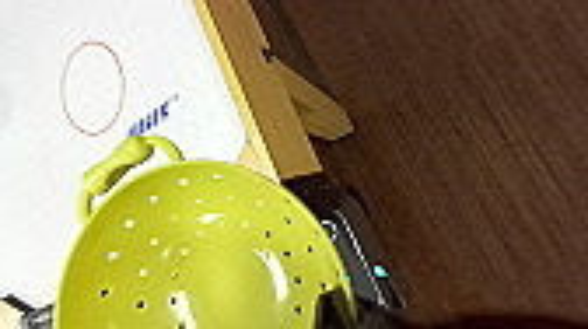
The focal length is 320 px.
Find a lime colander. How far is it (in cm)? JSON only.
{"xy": [204, 253], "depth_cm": 17.3}
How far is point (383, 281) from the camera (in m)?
0.782
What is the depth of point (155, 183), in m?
0.156
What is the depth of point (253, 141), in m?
0.311
